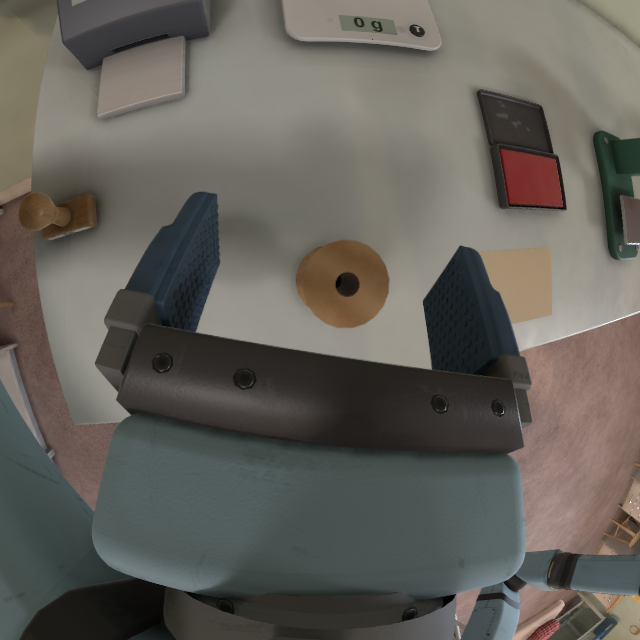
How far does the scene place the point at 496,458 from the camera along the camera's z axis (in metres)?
0.063

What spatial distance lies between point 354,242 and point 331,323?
6.0cm

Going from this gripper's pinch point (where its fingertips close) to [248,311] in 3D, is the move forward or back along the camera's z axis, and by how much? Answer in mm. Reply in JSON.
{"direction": "forward", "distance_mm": 151}

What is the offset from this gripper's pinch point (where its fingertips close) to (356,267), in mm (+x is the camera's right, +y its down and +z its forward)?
(20, -10, 99)

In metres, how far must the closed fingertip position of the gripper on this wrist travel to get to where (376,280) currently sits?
0.109

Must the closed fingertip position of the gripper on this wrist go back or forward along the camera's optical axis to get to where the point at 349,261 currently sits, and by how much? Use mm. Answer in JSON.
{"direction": "forward", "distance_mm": 97}

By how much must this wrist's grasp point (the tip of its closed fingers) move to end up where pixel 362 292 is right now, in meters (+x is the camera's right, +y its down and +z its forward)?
(0.025, 0.008, 0.103)

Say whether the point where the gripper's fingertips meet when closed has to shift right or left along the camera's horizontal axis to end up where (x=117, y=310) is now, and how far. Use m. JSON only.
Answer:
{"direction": "left", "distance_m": 0.057}

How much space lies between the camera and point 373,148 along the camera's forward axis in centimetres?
27.1

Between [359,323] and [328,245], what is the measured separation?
61mm

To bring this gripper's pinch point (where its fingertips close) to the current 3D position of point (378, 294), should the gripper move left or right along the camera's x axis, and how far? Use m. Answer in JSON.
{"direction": "right", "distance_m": 0.037}

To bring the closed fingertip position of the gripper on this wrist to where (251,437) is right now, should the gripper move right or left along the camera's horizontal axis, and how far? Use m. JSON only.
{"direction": "left", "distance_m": 0.019}

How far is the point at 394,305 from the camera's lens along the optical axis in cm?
30.0

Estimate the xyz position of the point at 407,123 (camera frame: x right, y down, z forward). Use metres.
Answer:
(0.087, -0.195, 0.271)

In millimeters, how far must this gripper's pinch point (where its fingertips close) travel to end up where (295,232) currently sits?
156

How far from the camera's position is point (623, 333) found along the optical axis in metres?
1.550

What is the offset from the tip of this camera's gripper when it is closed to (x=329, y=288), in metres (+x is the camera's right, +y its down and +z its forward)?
(0.001, 0.006, 0.098)

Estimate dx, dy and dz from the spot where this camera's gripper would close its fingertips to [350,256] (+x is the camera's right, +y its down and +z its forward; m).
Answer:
(0.016, -0.017, 0.097)

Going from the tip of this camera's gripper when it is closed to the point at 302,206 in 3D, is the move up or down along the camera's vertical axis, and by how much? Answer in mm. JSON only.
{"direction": "up", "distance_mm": 72}

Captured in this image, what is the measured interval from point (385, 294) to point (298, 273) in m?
0.083
